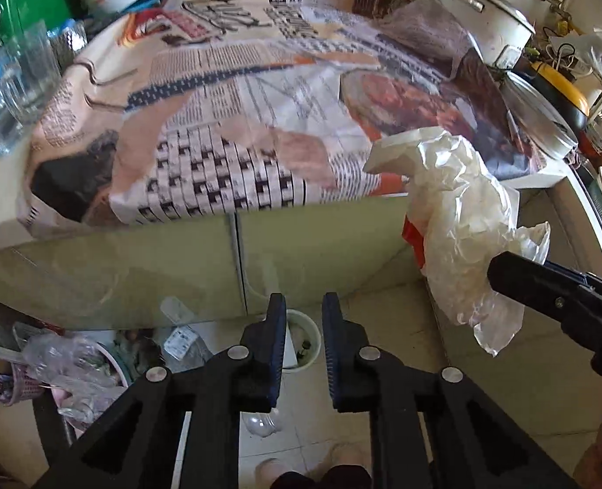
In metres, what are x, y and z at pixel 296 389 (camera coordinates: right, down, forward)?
(-0.017, 0.486, 0.814)

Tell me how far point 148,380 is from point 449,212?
0.422 ft

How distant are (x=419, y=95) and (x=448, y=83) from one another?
0.128m

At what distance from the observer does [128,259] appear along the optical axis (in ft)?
1.015

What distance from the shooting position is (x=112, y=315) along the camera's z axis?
0.538 meters

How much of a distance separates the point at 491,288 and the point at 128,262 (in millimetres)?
389

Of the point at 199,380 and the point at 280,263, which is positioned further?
the point at 280,263

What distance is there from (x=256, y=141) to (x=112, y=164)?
13.1cm

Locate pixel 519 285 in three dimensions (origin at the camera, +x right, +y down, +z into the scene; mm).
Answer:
(83, 17, 78)

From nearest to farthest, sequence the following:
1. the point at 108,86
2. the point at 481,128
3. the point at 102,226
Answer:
1. the point at 102,226
2. the point at 108,86
3. the point at 481,128

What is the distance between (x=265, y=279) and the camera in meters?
0.516

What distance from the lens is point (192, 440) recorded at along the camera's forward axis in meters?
0.048

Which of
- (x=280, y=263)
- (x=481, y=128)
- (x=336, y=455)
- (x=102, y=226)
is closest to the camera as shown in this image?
(x=102, y=226)

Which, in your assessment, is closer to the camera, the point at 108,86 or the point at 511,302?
the point at 511,302

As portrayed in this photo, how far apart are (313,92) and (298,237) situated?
0.188m

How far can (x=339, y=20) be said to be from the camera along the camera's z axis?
40.5 centimetres

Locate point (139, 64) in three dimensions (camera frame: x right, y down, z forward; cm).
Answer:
(-21.9, -24.0, 25.4)

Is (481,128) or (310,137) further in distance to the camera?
(481,128)

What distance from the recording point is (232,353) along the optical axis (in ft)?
0.263

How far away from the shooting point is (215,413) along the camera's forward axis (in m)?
0.056

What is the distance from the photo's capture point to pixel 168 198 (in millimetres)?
187

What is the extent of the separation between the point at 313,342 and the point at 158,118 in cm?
68.5

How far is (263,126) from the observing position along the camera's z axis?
22.5cm
